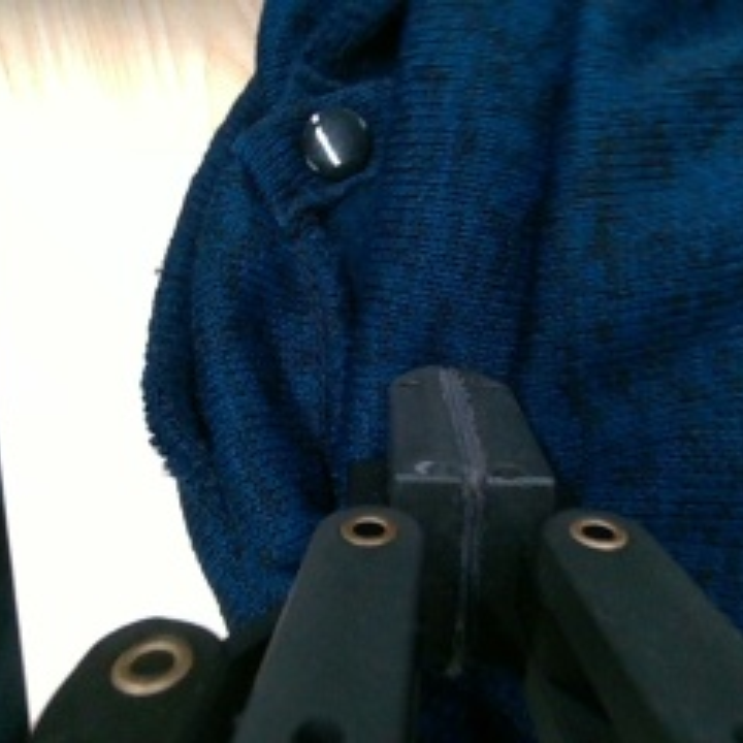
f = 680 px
- To give the black button at pixel [335, 140] more sideways clearance from the blue knit, which way should the black button at pixel [335, 140] be slid in the image, left or right?
- left
- After a horizontal flip of the picture, would the blue knit sit further to the right or left than the black button at pixel [335, 140]?
- left
- Which of the blue knit or the black button at pixel [335, 140] survives longer if the picture is cropped downward from its top?
- the blue knit
